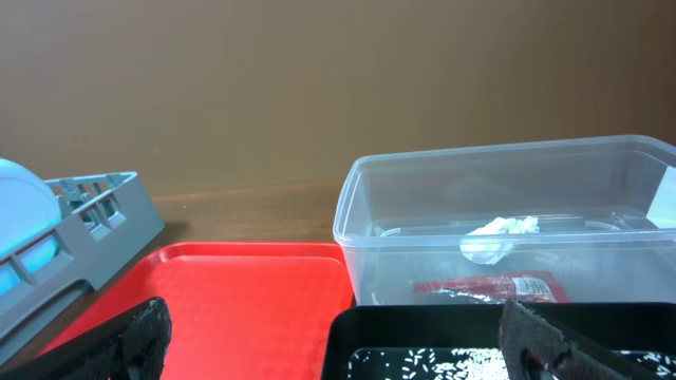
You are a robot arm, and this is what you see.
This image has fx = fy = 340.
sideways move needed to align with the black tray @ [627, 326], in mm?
221 mm to the right
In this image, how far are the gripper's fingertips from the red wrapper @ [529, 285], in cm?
22.9 cm
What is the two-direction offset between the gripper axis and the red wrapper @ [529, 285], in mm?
150 mm to the right, 106 mm down
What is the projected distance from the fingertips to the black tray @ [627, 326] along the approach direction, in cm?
12.0 cm
